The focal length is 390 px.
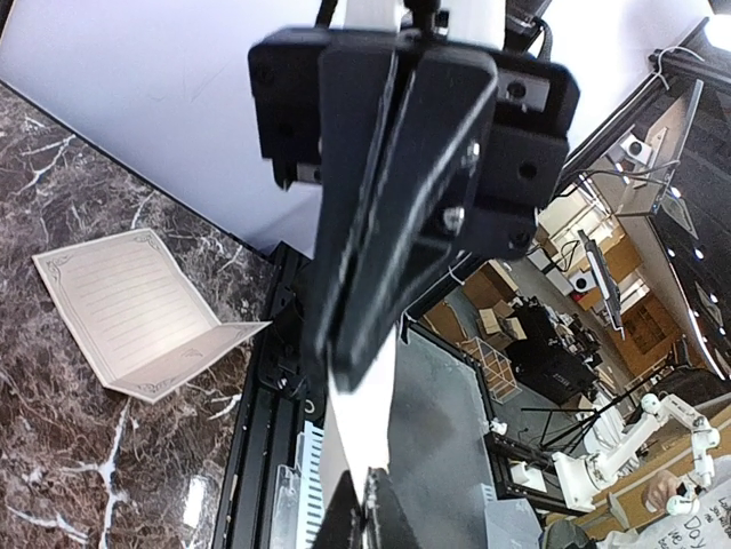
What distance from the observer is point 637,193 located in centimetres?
51.8

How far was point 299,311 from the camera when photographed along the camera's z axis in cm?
48.6

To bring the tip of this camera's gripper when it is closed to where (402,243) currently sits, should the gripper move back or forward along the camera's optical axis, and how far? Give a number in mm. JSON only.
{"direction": "back", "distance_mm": 23}

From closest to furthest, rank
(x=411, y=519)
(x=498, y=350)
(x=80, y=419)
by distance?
(x=80, y=419) → (x=411, y=519) → (x=498, y=350)

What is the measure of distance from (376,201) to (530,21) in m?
0.16

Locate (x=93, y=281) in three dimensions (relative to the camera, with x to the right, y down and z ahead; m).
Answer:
(-0.297, 0.007, 0.375)

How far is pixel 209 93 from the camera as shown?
537 millimetres

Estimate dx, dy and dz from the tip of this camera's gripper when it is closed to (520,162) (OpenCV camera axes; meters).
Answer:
(0.049, -0.090, 0.020)

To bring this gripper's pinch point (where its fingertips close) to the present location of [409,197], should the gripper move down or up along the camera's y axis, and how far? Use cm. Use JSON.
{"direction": "up", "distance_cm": 6.9}

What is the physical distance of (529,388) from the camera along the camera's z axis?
320.0 centimetres

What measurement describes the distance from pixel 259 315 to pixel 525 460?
0.64 meters

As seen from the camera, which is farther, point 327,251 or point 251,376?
point 251,376

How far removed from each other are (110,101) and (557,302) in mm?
4263

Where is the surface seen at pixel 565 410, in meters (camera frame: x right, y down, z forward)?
(2.042, 1.300, 3.287)

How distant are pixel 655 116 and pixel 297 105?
28.52 inches

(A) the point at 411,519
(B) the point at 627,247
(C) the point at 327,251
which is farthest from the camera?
(B) the point at 627,247

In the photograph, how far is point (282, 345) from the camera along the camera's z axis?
515mm

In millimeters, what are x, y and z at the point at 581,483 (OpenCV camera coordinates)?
(528, 483, 722)

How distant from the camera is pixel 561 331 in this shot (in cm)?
324.3

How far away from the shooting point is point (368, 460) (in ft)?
0.27

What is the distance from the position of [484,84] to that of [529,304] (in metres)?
3.72

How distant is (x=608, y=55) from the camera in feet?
1.59

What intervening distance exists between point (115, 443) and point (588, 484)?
937mm

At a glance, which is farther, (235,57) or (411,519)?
(235,57)

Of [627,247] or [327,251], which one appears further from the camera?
[627,247]

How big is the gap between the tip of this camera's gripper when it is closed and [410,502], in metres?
0.47

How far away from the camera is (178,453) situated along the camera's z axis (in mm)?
327
